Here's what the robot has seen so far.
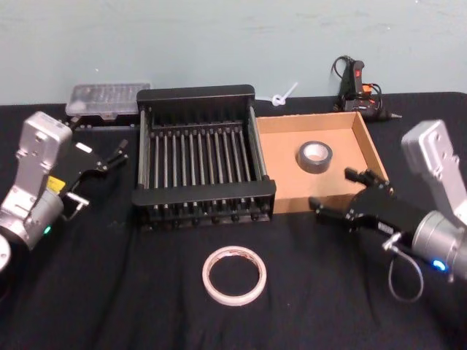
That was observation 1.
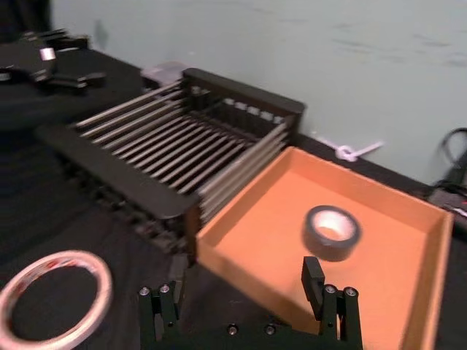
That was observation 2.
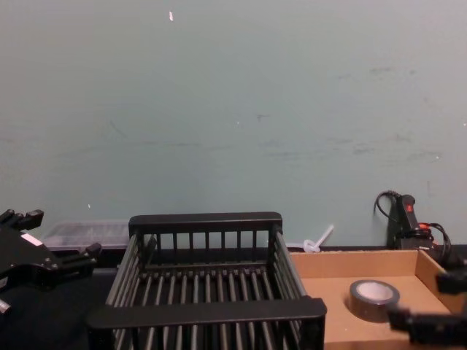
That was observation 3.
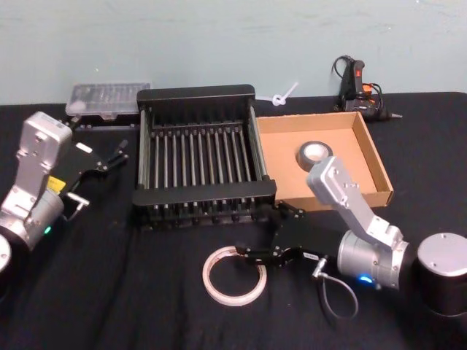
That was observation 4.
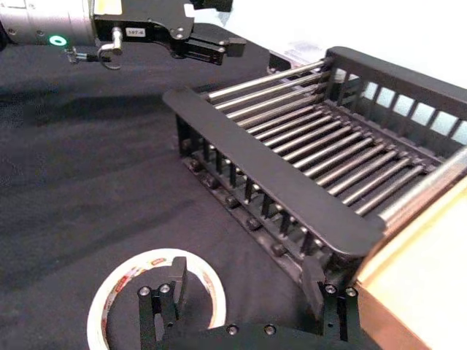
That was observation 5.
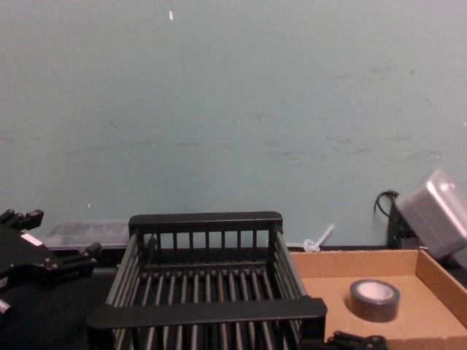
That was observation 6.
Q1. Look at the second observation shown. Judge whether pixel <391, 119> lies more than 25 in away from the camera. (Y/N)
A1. N

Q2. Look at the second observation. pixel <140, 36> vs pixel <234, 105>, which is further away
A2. pixel <140, 36>

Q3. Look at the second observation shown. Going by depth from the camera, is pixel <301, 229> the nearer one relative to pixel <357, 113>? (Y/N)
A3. Y

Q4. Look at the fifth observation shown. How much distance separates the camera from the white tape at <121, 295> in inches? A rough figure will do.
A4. 8

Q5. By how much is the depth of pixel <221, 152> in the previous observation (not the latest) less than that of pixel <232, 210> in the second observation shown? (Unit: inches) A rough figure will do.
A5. 4

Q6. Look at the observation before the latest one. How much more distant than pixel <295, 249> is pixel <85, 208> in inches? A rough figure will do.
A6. 2

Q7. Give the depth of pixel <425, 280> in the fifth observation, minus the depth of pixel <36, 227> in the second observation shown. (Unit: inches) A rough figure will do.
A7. -4

